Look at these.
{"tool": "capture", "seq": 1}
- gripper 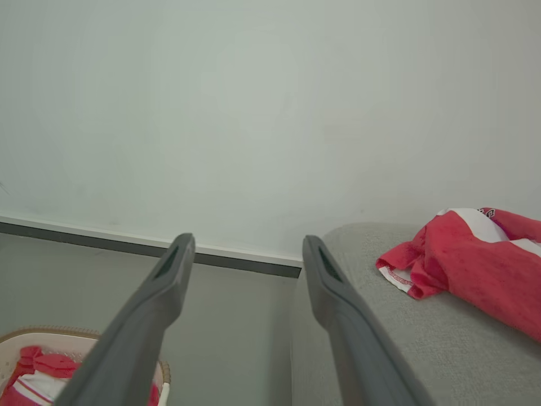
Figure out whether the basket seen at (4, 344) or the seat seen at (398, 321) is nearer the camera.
The seat.

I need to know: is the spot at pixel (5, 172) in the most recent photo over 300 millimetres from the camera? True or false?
True.

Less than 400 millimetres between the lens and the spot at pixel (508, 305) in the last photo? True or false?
True.

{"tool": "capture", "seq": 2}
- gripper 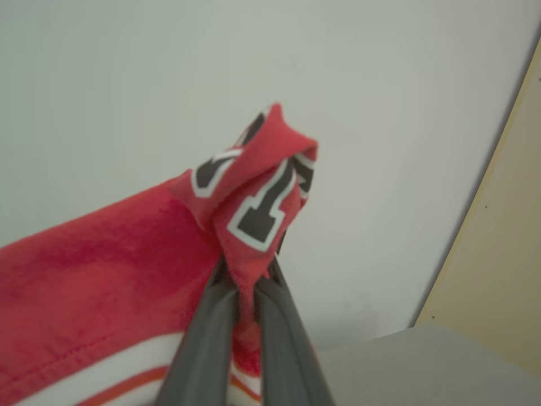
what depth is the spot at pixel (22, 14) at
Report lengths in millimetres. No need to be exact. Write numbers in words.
Three hundred one millimetres.

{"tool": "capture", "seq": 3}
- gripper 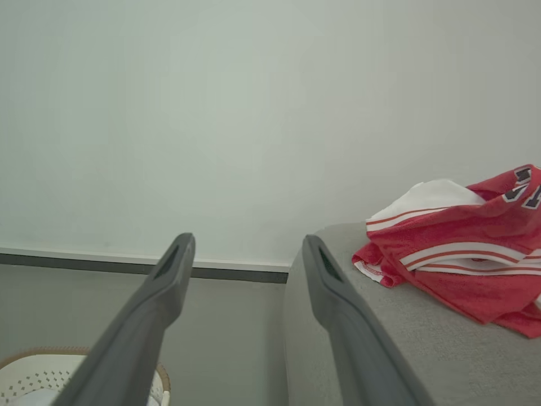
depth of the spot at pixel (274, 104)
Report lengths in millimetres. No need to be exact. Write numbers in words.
Six hundred thirty-four millimetres.

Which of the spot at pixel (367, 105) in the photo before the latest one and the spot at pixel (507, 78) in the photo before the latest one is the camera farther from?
The spot at pixel (507, 78) in the photo before the latest one.

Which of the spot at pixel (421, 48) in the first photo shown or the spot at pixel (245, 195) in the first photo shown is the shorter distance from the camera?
The spot at pixel (421, 48) in the first photo shown.

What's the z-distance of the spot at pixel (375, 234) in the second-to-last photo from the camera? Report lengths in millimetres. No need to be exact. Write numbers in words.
Six hundred eighty-two millimetres.

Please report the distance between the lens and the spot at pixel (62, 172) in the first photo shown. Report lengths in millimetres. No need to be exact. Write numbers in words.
Seven hundred one millimetres.

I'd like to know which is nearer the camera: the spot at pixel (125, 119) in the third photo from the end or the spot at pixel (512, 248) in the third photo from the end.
The spot at pixel (512, 248) in the third photo from the end.

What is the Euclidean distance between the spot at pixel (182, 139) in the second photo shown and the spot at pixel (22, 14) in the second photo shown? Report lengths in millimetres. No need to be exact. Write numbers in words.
Two hundred thirty-two millimetres.

